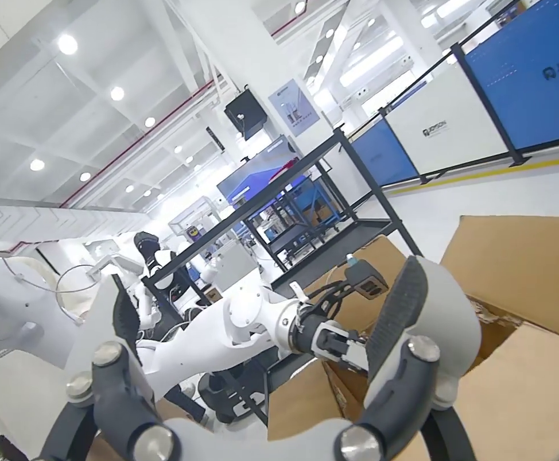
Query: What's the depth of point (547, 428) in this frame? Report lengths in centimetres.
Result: About 19.3 cm.
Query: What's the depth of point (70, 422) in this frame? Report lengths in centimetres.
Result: About 6.6 cm.
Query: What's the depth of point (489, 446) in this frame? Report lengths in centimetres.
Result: About 21.2 cm.
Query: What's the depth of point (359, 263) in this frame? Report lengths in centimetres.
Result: About 37.2 cm.
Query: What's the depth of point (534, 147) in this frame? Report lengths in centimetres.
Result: About 220.4 cm.
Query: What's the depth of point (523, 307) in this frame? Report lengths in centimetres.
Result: About 29.3 cm.
